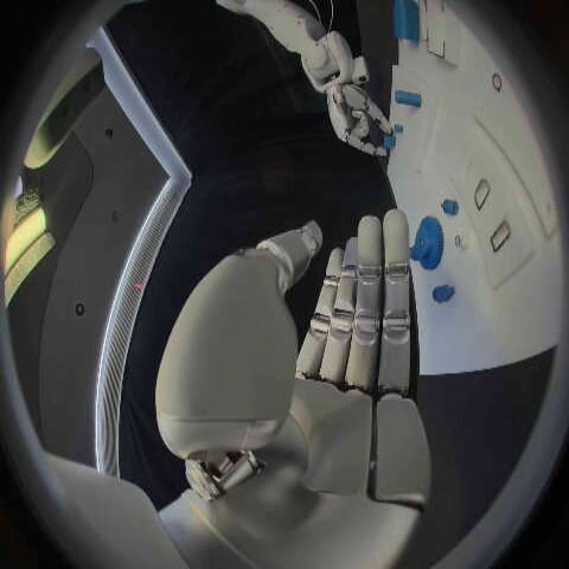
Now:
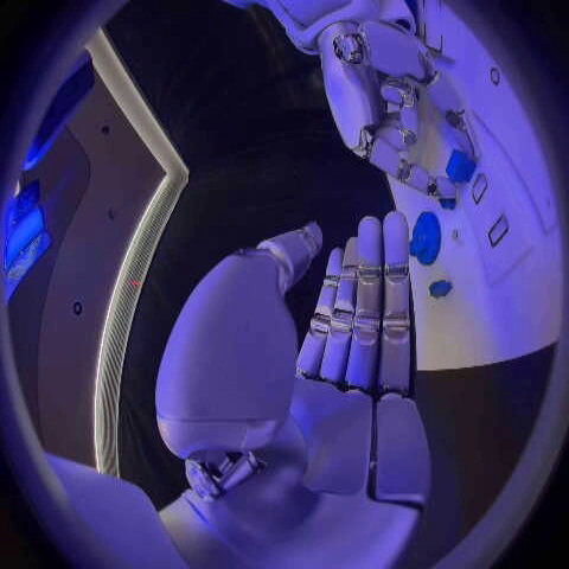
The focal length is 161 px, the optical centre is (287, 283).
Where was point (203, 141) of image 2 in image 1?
[206, 145]
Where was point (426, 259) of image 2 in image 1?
[428, 263]
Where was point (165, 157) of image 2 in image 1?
[168, 160]
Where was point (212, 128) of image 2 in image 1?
[215, 132]
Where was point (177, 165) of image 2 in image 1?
[180, 168]
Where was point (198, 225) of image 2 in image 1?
[201, 229]
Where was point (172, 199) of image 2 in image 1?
[175, 203]
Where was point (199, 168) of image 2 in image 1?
[202, 172]
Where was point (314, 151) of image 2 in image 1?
[317, 155]
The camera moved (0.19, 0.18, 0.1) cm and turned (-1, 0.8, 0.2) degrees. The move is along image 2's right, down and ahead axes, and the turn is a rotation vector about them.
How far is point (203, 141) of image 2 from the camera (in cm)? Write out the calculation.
In image 1: (206, 145)
Lens distortion: too large to triangulate
Depth by eye ≈ 121.4 cm
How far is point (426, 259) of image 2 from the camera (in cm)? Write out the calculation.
In image 1: (428, 263)
Lens distortion: too large to triangulate
Depth by eye ≈ 18.4 cm
